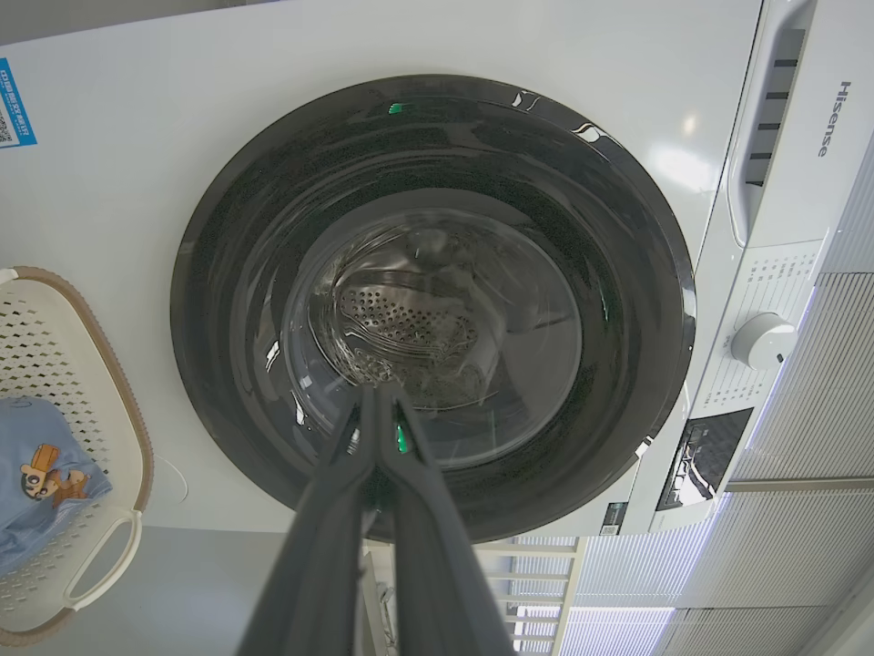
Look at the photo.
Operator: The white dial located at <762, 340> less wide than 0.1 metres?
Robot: yes
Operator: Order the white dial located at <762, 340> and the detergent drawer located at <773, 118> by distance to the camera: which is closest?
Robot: Going with the detergent drawer.
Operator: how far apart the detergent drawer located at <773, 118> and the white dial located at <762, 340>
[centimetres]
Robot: ~19.0 centimetres
